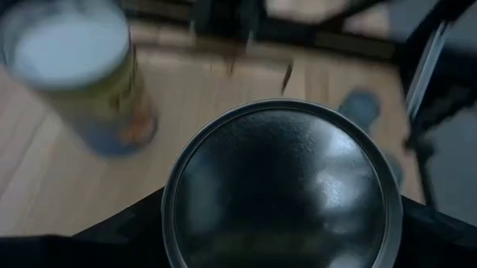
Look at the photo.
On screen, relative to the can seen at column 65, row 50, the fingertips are lower.
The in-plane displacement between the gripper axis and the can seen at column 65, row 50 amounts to 0.116 meters to the left and 0.057 meters up.
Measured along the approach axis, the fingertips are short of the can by 0.057 meters.
